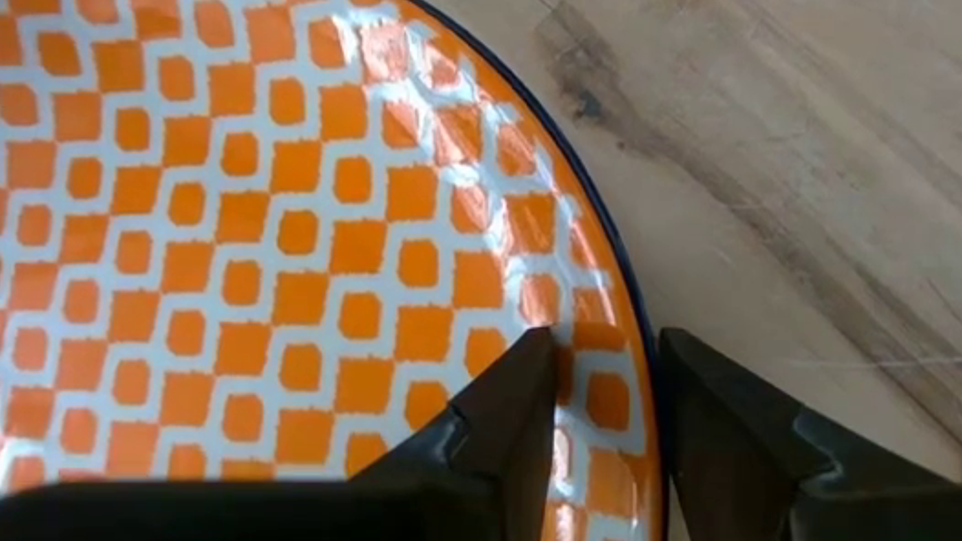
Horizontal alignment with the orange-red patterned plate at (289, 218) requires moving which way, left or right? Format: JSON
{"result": "left"}

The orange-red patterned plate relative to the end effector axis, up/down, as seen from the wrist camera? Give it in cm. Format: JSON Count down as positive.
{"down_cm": -2.1}

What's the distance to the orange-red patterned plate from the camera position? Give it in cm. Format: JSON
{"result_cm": 11.8}

